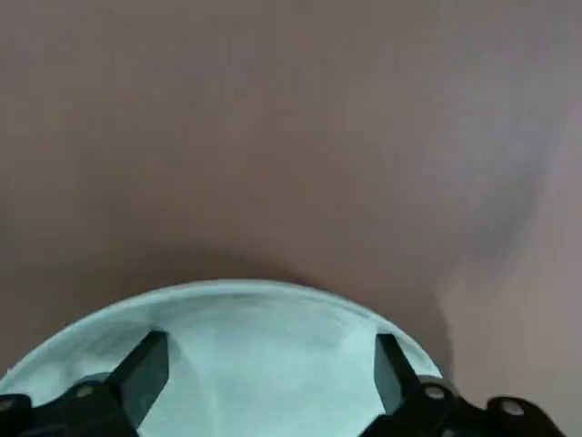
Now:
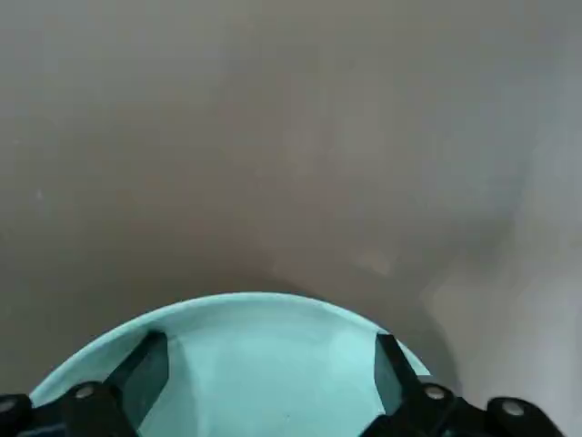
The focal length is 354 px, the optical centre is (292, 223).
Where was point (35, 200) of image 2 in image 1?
out of view
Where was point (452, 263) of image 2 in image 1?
[556, 79]
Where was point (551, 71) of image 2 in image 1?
out of view
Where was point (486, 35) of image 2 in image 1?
out of view
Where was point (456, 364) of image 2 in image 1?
[548, 214]
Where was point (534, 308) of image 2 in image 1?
out of view
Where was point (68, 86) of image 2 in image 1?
out of view
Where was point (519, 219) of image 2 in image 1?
out of view
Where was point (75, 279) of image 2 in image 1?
[106, 89]
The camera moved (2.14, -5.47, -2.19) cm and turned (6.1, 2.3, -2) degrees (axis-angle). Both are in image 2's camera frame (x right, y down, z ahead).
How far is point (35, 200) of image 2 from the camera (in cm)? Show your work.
In image 1: out of view, so can't triangulate
Estimated depth ~ 12.7 cm
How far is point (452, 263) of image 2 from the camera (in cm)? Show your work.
In image 1: (556, 79)
Lens distortion: small
Corrected for the turn = (556, 79) rotated by (-6.1, -2.3, 2) degrees = (530, 133)
Parallax in y = 133 - 263 = -130 px
Pixels from centre = 133 - 223 = -90 px
Depth = (focal length * move down - pixels from centre * move ahead) / parallax = (354 * (-5.47) - (-90) * (-2.19)) / (-130) = (-1936.38 - 197.1) / (-130) = -2133.48 / (-130) = 16.4 cm
